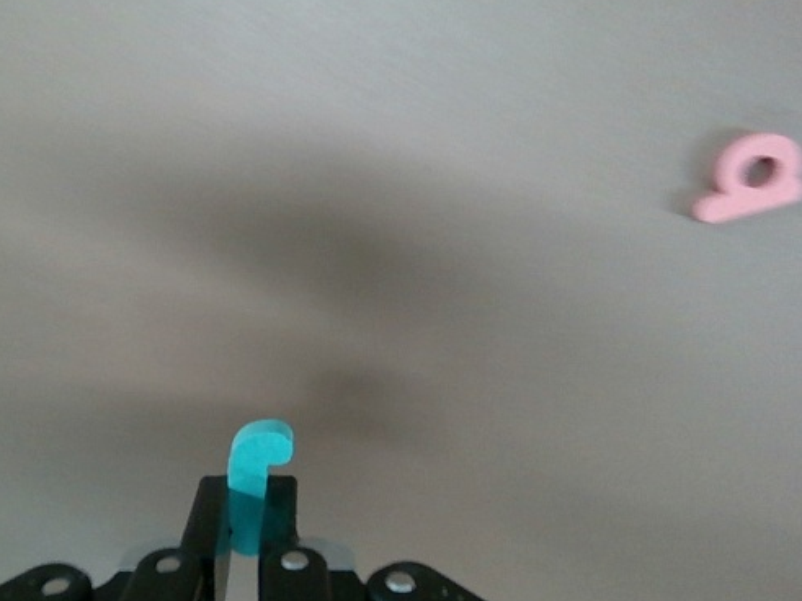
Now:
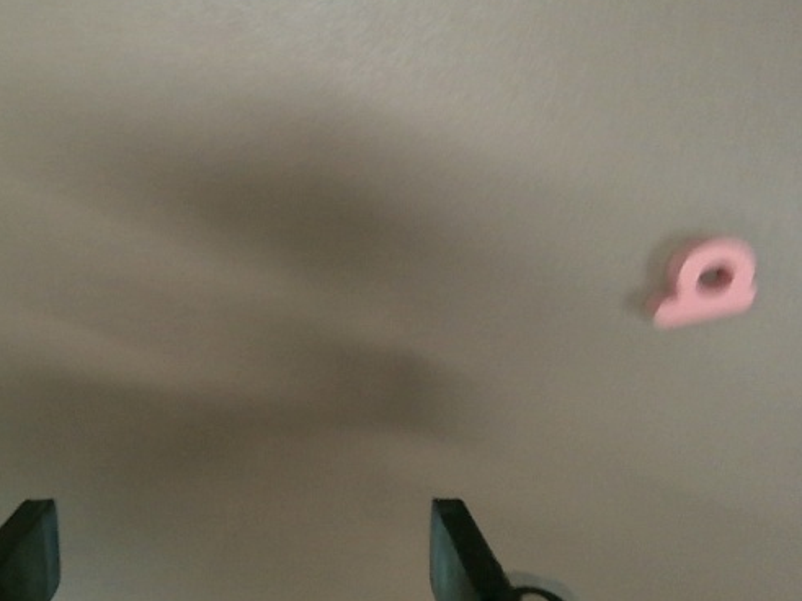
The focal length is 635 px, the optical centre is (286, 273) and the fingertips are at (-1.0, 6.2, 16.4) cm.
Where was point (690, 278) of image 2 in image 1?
[734, 172]
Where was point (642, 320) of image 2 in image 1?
[686, 219]
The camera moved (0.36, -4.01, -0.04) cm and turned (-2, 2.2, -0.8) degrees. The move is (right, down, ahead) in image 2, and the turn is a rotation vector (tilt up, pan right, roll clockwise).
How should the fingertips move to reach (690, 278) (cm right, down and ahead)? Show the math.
In image 1: (734, 172)
Lens distortion: small
With the camera's turn undone = (734, 172) rotated by (2, -2.2, 0.8) degrees = (702, 158)
Parallax in y = 158 − 278 = -120 px
Pixels from centre = 158 − 273 = -115 px
Depth = (focal length × move down − pixels from centre × move ahead) ÷ parallax = (635 × (-4.01) − (-115) × (-0.04)) ÷ (-120) = (-2546.35 − 4.6) ÷ (-120) = -2550.95 ÷ (-120) = 21.3 cm
Right of the camera ≈ 13.8 cm
Down from the camera ≈ 0.2 cm
From the fingertips = (right, down, depth) − fingertips = (13.8, 0.2, 21.3) − (-1.0, 6.2, 16.4) = (14.8, -6.0, 4.9) cm
Would closing now pinch that exact spot? no
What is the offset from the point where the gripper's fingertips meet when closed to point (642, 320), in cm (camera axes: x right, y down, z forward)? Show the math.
In image 1: (686, 219)
Lens distortion: small
With the camera's turn undone = (686, 219) rotated by (2, -2.2, 0.8) degrees = (655, 203)
Parallax in y = 203 − 320 = -117 px
Pixels from centre = 203 − 273 = -70 px
Depth = (focal length × move down − pixels from centre × move ahead) ÷ parallax = (635 × (-4.01) − (-70) × (-0.04)) ÷ (-117) = (-2546.35 − 2.8) ÷ (-117) = -2549.15 ÷ (-117) = 21.8 cm
Right of the camera ≈ 12.4 cm
Down from the camera ≈ 1.7 cm
From the fingertips = (right, down, depth) − fingertips = (12.4, 1.7, 21.8) − (-1.0, 6.2, 16.4) = (13.4, -4.5, 5.4) cm
Would closing now pinch that exact spot? no
